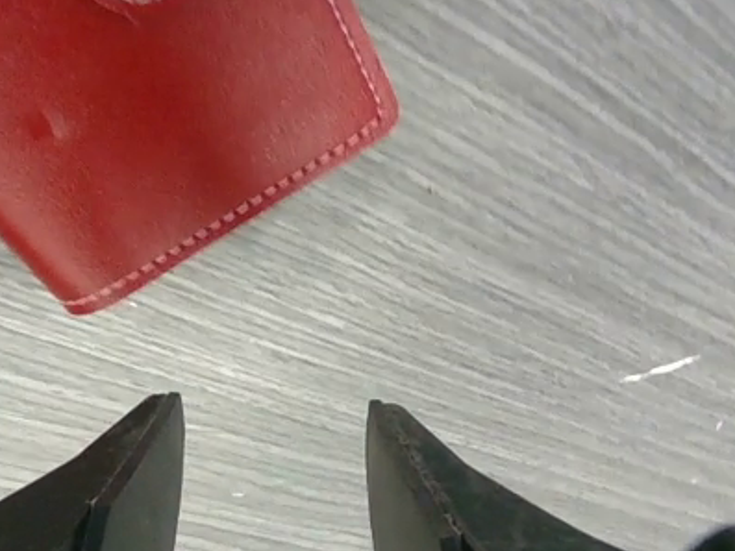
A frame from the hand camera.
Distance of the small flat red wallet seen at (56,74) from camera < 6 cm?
No
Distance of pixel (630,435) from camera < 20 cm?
No
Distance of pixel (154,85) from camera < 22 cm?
Yes
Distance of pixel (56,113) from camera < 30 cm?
Yes
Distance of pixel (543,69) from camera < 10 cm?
No
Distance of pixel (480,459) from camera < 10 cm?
No
